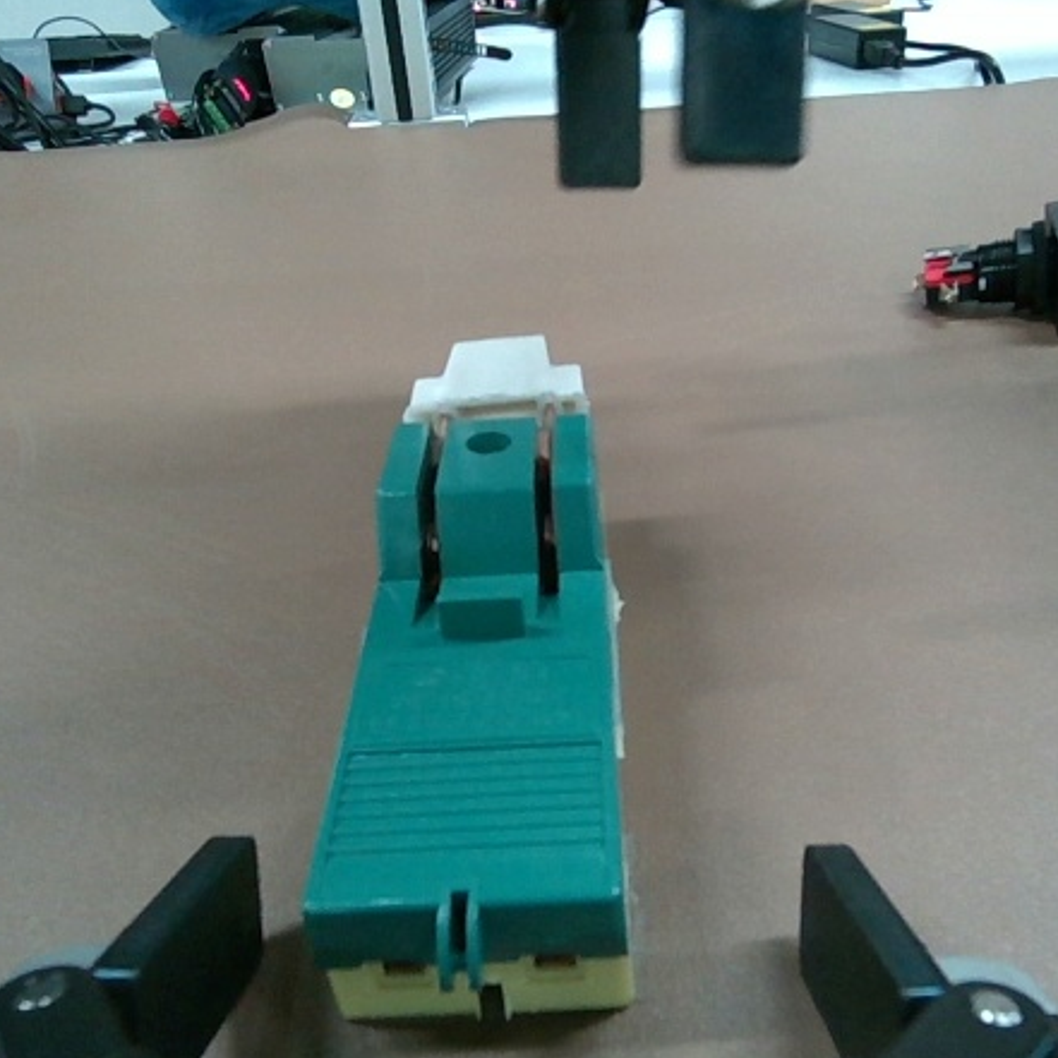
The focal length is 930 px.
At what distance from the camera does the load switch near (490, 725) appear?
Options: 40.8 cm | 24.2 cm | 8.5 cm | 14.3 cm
14.3 cm

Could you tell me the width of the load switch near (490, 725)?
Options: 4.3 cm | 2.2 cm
4.3 cm

